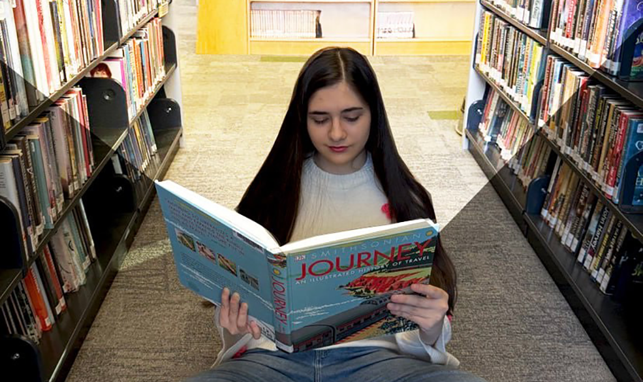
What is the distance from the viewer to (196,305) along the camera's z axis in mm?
2250

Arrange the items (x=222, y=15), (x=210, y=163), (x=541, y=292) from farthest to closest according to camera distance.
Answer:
(x=222, y=15)
(x=210, y=163)
(x=541, y=292)

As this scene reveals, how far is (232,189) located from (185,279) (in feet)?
6.21

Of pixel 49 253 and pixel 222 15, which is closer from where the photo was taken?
pixel 49 253

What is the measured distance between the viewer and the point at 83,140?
215 cm

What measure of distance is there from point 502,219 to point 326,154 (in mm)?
1600

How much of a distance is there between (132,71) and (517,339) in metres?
1.69

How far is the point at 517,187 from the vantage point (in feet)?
9.53

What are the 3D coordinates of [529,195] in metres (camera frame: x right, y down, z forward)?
(0.76, 0.02, 2.64)

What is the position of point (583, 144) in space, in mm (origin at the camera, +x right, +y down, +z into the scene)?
(809, -143, 2230)

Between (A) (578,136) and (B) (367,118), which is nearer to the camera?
(B) (367,118)

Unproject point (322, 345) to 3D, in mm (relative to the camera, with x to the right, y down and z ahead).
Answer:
(2, 252, 1178)

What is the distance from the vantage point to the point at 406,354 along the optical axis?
53.4 inches

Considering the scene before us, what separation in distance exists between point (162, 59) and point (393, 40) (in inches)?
108

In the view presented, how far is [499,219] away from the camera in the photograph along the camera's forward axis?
2.87 meters

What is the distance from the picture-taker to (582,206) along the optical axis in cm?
231

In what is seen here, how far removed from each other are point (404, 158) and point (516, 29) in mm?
858

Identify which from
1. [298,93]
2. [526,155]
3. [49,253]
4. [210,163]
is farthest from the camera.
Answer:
[210,163]

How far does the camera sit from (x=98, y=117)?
251 cm

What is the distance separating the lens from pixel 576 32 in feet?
7.60

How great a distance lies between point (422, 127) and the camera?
158 inches

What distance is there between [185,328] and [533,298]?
3.57ft

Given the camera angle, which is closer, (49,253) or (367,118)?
(367,118)
